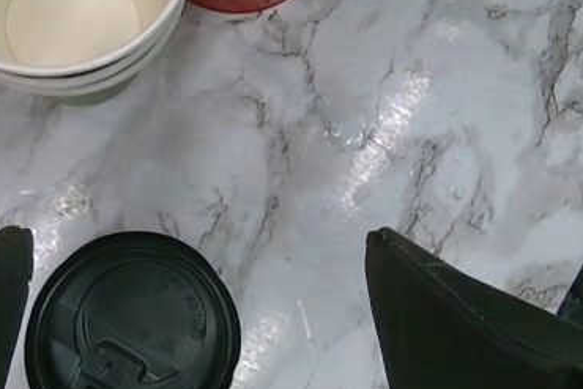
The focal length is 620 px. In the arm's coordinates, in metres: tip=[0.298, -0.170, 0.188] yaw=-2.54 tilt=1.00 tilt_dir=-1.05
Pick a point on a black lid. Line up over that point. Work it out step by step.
Black lid: at (133, 333)
Where the gripper would land: (171, 242)
Offset right in the picture ≈ -0.017 m
Offset up in the picture ≈ -0.039 m
Picture right, in the arm's axes = (cos(yaw), sin(yaw)) = (cos(-2.54), sin(-2.54)) = (-0.824, -0.566)
Picture up, in the arm's axes = (-sin(yaw), cos(yaw)) = (0.566, -0.824)
Move = offset right × picture right + offset up × picture up = -0.017 × (-0.824, -0.566) + (-0.039) × (0.566, -0.824) = (-0.008, 0.042) m
Target = tip + move = (0.298, -0.170) + (-0.008, 0.042) = (0.290, -0.128) m
Length of the move = √((-0.008)² + 0.042²) = 0.043 m
Lined up already (within 0.02 m)? 0.043 ≥ 0.02, so no
